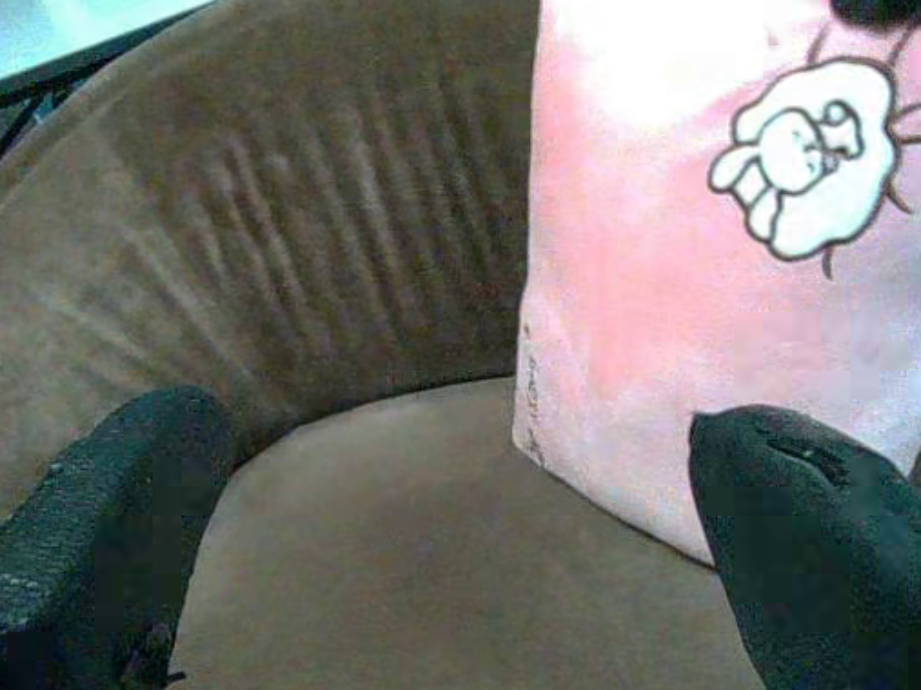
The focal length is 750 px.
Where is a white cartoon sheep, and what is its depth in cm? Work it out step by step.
Position in the image: (807, 149)
Endpoints: (779, 78), (909, 212)
Apparent span = √((909 − 779)² + (212 − 78)²) = 187 px
True span ≈ 8.5 cm
Distance from the camera = focal length × true span / apparent span = 750 × 8.5 / 187 = 34.1 cm
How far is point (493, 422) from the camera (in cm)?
67.2
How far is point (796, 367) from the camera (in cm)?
39.3
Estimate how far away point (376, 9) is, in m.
0.61
